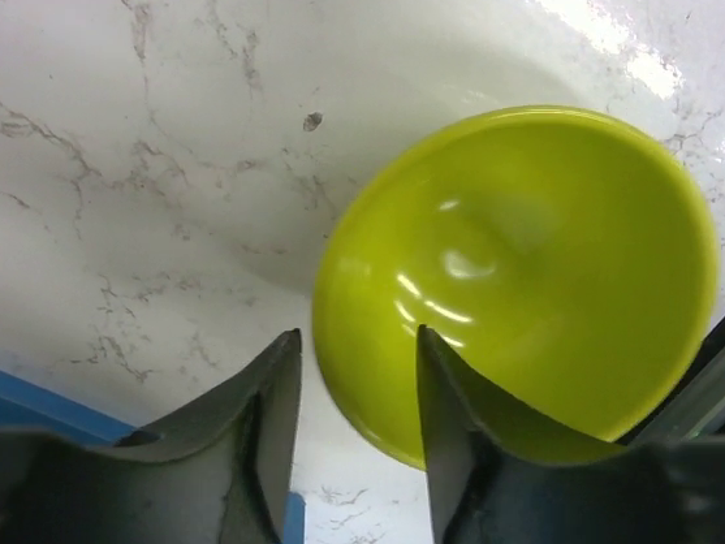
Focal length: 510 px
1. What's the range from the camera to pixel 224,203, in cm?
approx. 17.9 cm
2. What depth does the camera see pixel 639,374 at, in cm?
approx. 14.7 cm
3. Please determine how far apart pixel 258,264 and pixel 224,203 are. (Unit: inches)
approx. 1.0 in
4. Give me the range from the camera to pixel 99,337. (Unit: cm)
approx. 19.5 cm
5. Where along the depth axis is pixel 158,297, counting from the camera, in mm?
approx. 190 mm
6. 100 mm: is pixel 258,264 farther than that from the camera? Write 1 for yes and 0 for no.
1
